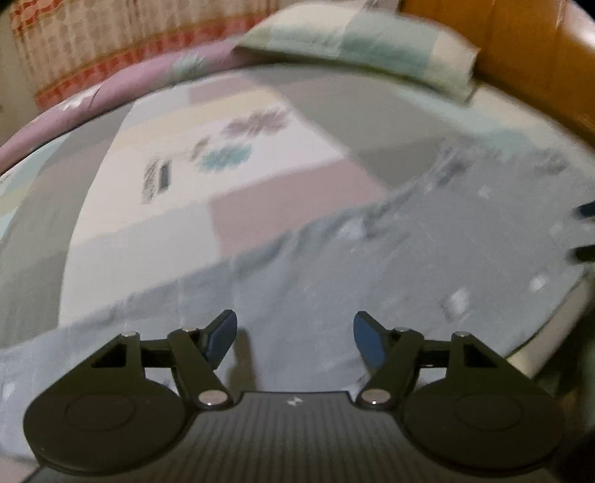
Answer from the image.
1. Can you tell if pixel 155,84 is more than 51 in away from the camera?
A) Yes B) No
B) No
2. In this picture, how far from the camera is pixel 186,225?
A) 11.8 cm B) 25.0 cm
B) 25.0 cm
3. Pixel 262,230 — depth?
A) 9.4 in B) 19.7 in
A) 9.4 in
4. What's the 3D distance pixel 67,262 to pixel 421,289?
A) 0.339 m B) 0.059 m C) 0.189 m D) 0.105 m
A) 0.339 m
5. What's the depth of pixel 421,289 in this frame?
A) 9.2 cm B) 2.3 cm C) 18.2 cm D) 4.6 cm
C) 18.2 cm
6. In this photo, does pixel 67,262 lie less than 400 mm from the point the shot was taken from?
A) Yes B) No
A) Yes
